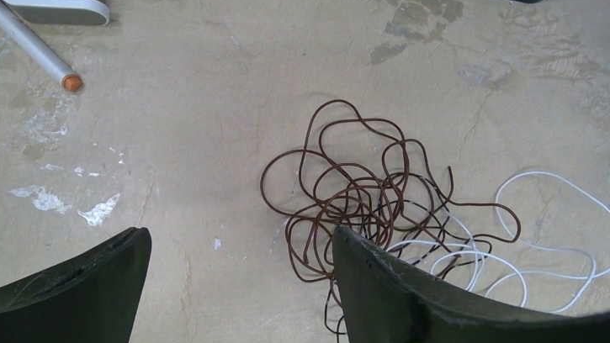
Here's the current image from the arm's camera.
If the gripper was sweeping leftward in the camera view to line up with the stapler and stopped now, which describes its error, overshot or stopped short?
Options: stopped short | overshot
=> stopped short
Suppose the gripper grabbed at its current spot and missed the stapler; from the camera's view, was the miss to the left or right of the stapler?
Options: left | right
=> right
